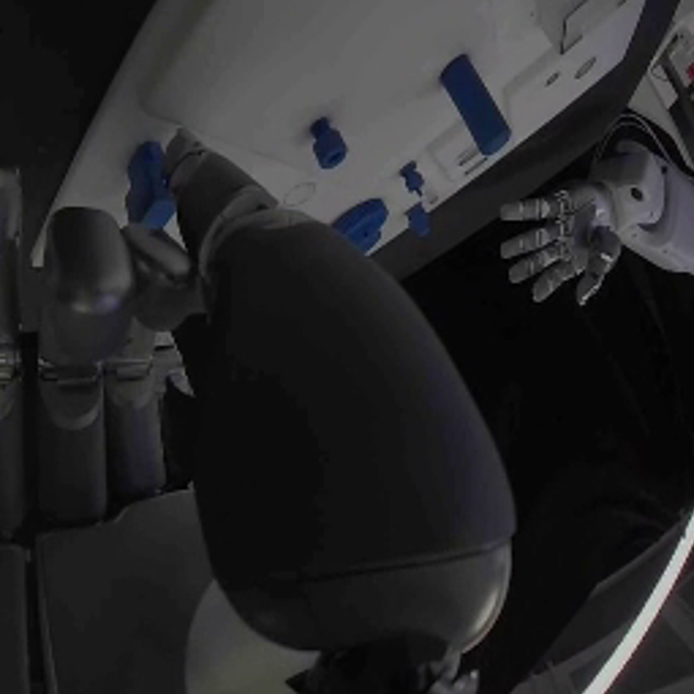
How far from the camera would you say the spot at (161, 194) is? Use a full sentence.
The spot at (161, 194) appears at a camera distance of 11.0 cm.

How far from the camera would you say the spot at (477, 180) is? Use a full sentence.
In this image, the depth of the spot at (477, 180) is roughly 42.2 cm.

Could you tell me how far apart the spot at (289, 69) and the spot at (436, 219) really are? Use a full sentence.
The distance separating the spot at (289, 69) and the spot at (436, 219) is roughly 41.5 cm.

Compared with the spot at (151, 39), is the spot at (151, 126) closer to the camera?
No.

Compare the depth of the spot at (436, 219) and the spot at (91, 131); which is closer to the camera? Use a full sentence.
The nearer to the camera, of the spot at (436, 219) and the spot at (91, 131), is the spot at (91, 131).

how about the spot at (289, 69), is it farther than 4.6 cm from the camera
Yes.

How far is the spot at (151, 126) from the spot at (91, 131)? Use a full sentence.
The spot at (91, 131) lies at a distance from the spot at (151, 126) of about 2.3 cm.

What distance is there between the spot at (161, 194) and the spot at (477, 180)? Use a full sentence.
The distance from the spot at (161, 194) to the spot at (477, 180) is 40.0 cm.

